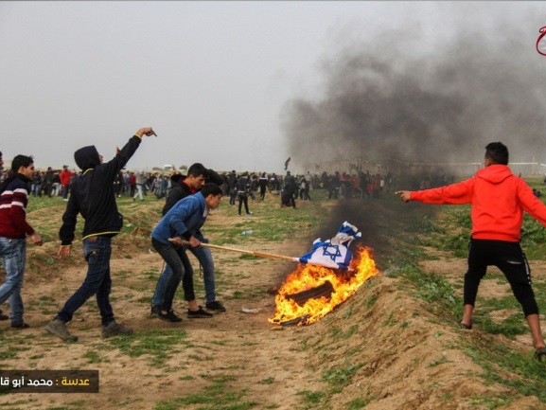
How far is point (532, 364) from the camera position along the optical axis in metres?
4.63

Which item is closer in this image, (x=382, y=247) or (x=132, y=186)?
(x=382, y=247)

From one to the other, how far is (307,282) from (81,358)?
3915mm

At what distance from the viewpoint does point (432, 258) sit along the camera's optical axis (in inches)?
510

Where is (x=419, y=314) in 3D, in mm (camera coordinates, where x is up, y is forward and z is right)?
(-1142, 5518, 1526)

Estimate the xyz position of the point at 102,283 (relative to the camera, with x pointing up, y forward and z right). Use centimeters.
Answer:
(-101, 685, -219)

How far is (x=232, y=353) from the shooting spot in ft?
21.2

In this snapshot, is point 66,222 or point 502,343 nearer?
point 502,343

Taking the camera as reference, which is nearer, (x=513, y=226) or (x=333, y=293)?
(x=513, y=226)

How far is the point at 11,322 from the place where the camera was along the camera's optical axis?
6986 mm

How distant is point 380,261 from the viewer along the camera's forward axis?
9.62m

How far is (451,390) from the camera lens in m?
3.78

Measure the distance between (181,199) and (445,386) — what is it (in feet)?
17.3

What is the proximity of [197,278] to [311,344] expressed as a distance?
4.89 meters

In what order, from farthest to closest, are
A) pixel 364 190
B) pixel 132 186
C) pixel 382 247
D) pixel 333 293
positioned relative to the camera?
1. pixel 132 186
2. pixel 364 190
3. pixel 382 247
4. pixel 333 293

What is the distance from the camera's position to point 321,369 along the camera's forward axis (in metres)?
5.57

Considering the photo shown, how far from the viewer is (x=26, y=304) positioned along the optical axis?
27.7ft

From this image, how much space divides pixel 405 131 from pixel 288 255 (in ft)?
33.9

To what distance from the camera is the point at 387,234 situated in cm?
1347

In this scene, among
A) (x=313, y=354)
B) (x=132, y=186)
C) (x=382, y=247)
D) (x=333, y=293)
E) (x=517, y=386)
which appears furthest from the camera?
(x=132, y=186)

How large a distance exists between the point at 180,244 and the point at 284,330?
1919 millimetres

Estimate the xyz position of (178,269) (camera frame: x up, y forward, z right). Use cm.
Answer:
(-93, 767, -136)

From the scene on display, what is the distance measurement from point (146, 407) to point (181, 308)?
3.85 metres
